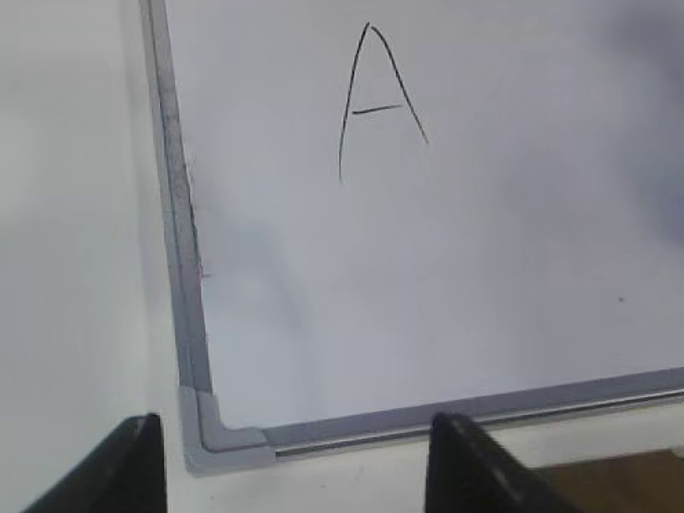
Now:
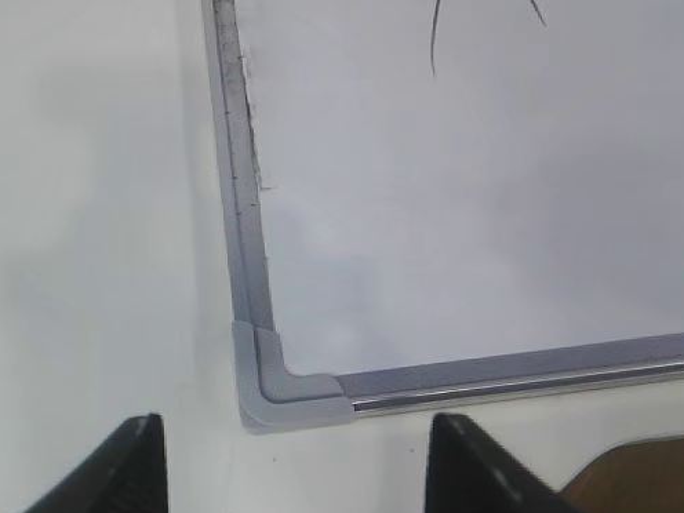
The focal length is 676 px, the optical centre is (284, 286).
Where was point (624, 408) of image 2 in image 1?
hidden
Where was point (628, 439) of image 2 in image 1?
hidden
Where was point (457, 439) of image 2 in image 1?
on the gripper
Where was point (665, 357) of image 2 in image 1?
[514, 410]
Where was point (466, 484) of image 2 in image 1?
on the gripper
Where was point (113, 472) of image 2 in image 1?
on the gripper
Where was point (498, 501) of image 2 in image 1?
on the gripper
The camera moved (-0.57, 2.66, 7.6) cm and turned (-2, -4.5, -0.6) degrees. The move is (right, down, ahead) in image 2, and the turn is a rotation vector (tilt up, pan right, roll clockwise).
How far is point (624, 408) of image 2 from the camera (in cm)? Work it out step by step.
Match in image 1: hidden, so can't triangulate
Depth ≈ 29.1 cm
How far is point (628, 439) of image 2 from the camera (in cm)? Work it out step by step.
Match in image 1: hidden, so can't triangulate
Depth ≈ 28.7 cm
